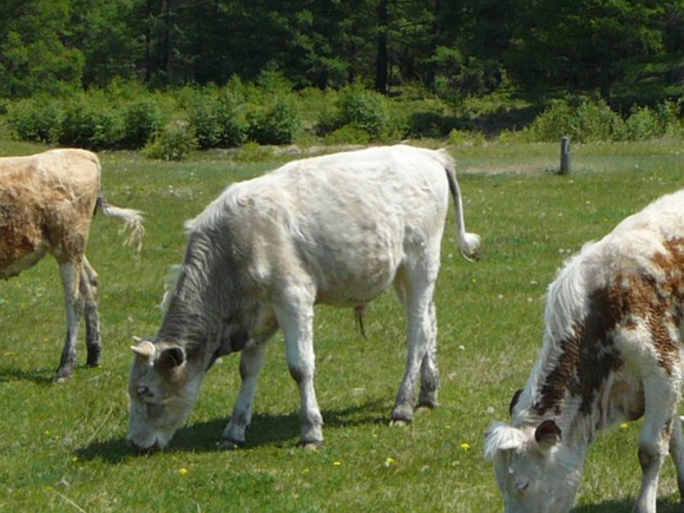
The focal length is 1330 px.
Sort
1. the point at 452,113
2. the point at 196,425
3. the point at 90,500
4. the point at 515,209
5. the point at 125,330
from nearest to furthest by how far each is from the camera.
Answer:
the point at 90,500, the point at 196,425, the point at 125,330, the point at 515,209, the point at 452,113

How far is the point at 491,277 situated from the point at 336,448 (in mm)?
8990

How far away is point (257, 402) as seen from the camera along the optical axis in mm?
13500

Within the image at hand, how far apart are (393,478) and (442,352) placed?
4.77 meters

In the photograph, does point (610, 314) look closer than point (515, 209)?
Yes

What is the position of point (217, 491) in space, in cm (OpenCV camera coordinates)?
(-97, 184, 1044)

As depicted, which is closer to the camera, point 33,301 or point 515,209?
point 33,301

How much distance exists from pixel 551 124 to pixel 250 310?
41.0 metres

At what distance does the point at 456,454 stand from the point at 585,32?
2334 inches

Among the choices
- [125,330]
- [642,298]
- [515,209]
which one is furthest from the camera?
[515,209]

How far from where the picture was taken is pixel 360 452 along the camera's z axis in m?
11.5

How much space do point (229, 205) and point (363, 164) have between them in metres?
1.52

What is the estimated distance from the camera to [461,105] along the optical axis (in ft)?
241

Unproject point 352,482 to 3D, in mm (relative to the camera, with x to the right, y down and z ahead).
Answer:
(80, 1804, 10600)

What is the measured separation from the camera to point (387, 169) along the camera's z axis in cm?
1294

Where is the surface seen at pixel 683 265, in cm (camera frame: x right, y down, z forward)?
(224, 6, 869)

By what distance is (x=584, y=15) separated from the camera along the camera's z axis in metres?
67.2

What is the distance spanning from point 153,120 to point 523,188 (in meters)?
23.0

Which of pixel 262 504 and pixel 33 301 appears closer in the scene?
pixel 262 504

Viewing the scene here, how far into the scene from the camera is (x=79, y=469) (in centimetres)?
1106

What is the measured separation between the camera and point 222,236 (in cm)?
1201

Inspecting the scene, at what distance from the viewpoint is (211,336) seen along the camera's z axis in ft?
39.1

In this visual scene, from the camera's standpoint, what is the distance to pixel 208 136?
47.8 m
